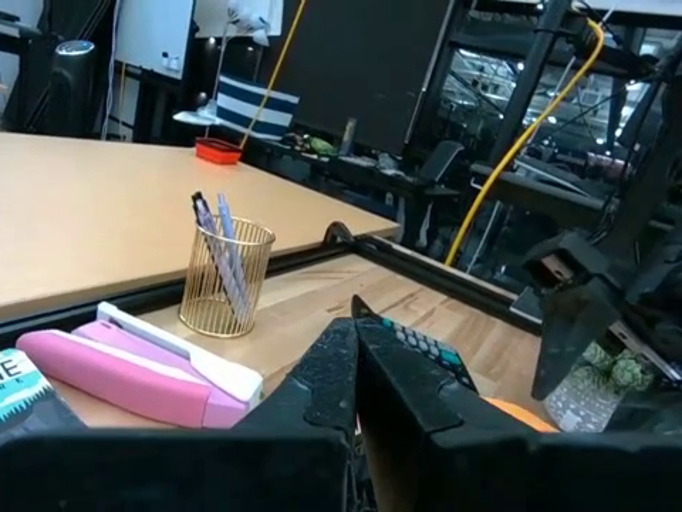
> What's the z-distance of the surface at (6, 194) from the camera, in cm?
Its depth is about 63.6 centimetres.
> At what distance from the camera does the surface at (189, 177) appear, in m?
I'd say 1.067 metres.
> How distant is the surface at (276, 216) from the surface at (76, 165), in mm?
419 millimetres
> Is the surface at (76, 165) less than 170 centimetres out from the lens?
yes
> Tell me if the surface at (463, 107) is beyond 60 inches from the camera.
yes
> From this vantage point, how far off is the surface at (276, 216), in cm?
It's about 92.5 centimetres away.
